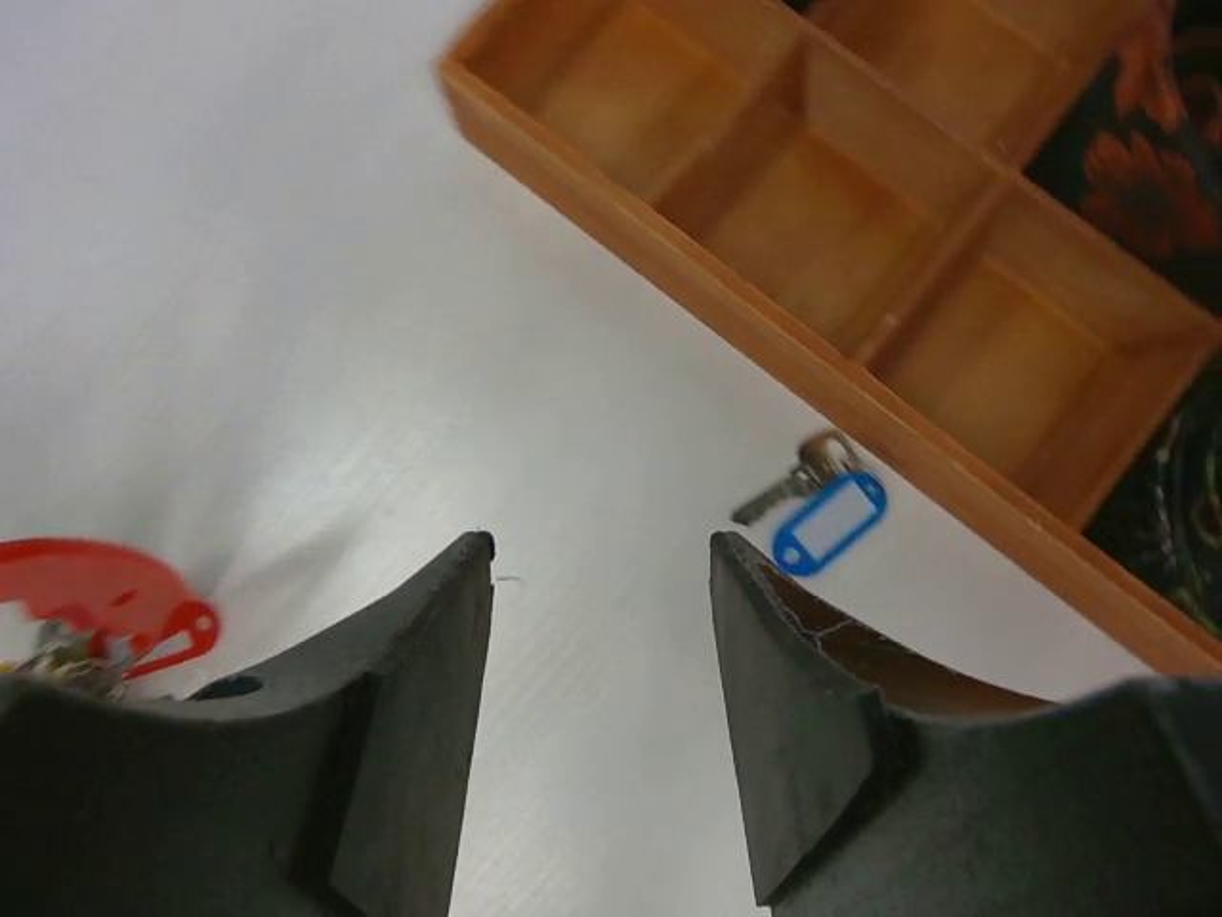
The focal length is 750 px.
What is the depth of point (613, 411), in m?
0.283
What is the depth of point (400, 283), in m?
0.288
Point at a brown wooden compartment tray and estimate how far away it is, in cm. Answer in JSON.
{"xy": [842, 218], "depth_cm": 28.4}
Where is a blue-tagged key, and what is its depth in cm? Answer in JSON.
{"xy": [850, 505], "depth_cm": 27.6}
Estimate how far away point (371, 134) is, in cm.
29.2
